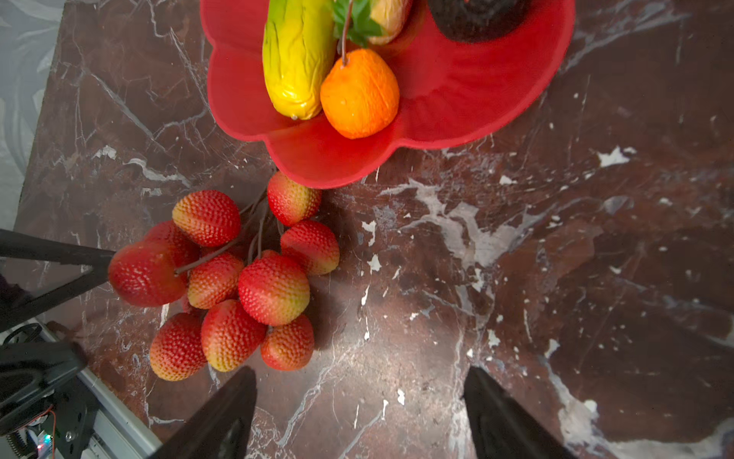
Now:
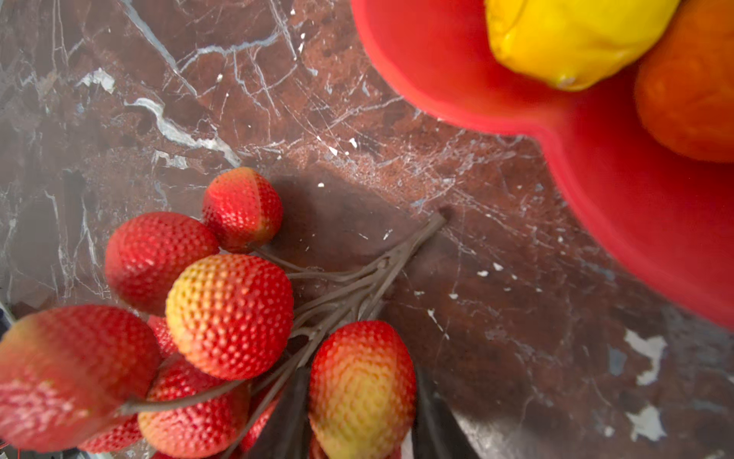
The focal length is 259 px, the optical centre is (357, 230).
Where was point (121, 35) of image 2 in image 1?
[119, 123]
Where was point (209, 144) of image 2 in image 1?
[173, 177]
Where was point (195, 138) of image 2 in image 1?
[165, 175]
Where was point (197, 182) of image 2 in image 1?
[167, 201]
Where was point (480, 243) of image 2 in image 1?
hidden
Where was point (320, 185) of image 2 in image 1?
[231, 186]
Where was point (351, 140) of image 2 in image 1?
[244, 159]
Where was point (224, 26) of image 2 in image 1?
[177, 110]
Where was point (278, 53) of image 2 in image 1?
[207, 120]
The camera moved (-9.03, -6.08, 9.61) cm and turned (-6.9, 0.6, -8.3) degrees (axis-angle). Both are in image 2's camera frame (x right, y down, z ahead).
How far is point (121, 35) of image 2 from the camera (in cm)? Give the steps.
Match in image 1: (119, 123)
Lens distortion: small, but non-square pixels can throw off triangulation
Estimated depth ≈ 19.9 cm
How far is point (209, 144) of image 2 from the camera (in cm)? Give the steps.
Match in image 1: (173, 177)
Lens distortion: small
With the camera's turn undone = (173, 177) rotated by (6.9, -0.6, 8.3) degrees = (174, 115)
Parallax in x = 174 - 209 = -35 px
Pixels from centre = 174 - 357 = -183 px
Depth = (focal length · move right - pixels from centre · move ahead) / parallax = (259 · (-9.03) - (-183) · 9.61) / (-35) = (-2338.77 - (-1758.63)) / (-35) = -580.14 / (-35) = 16.6 cm
